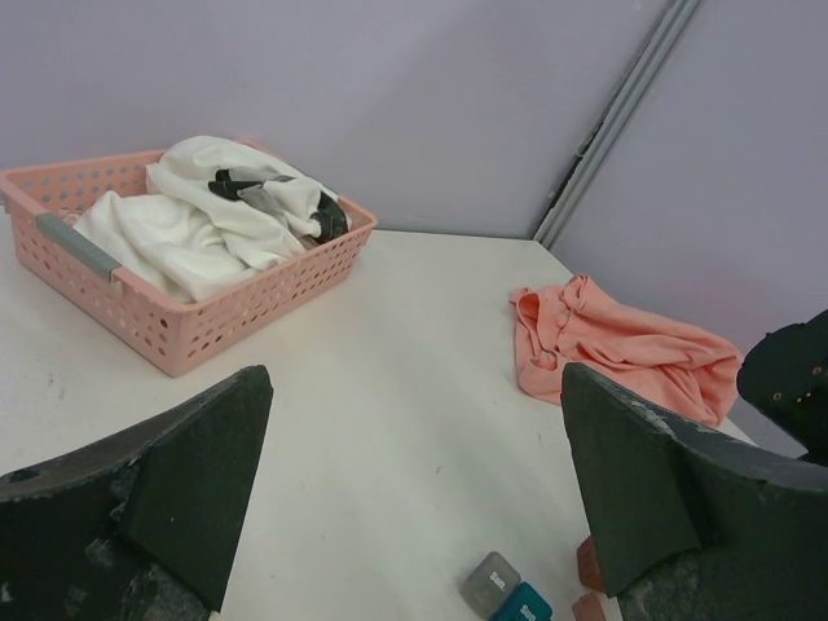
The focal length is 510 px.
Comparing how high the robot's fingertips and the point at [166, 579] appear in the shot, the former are higher.
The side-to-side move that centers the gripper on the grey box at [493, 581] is 5.2cm right.
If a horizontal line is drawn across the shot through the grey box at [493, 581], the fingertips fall above it.
